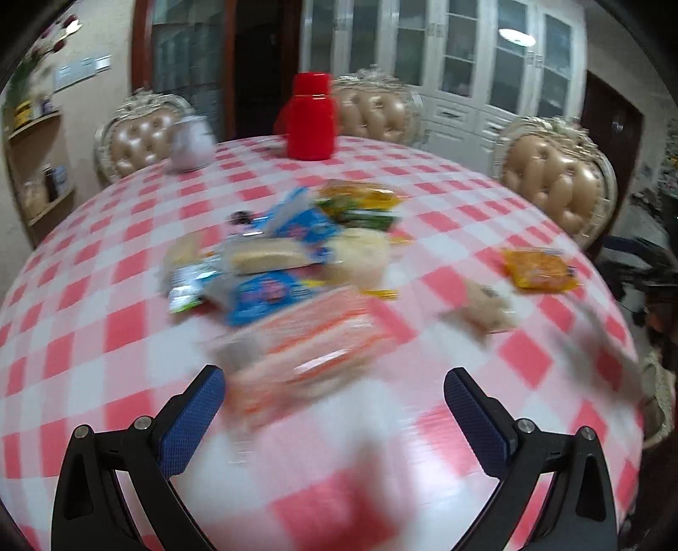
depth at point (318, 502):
119mm
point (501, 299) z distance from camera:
200mm
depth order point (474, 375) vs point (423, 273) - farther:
point (423, 273)
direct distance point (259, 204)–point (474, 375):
376mm
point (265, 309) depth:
188mm
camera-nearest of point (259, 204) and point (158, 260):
point (158, 260)
